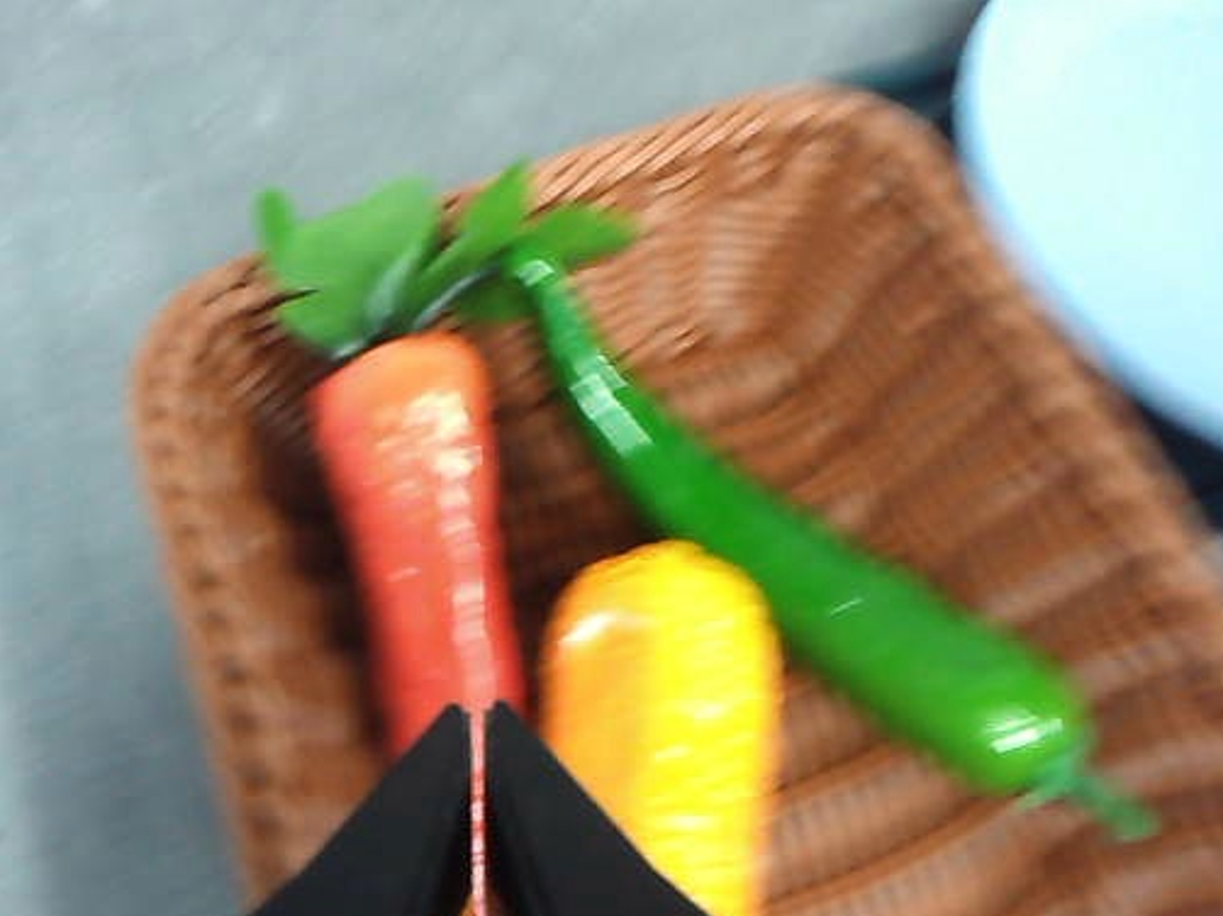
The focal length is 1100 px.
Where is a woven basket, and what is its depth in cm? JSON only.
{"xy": [814, 295], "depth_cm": 29.4}
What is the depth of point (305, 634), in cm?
23.9
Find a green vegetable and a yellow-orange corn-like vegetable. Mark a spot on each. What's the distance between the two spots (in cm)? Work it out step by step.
Green vegetable: pixel (951, 683), depth ≈ 23.3 cm
Yellow-orange corn-like vegetable: pixel (663, 649), depth ≈ 22.4 cm
Gap across the image ≈ 6.2 cm
Depth gap = 23.3 - 22.4 = 0.9 cm
Straight-line distance = √(gap across the image² + depth gap²) = √(6.2² + 0.9²) = 6.3 cm
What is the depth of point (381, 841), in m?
0.093
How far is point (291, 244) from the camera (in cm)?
25.3
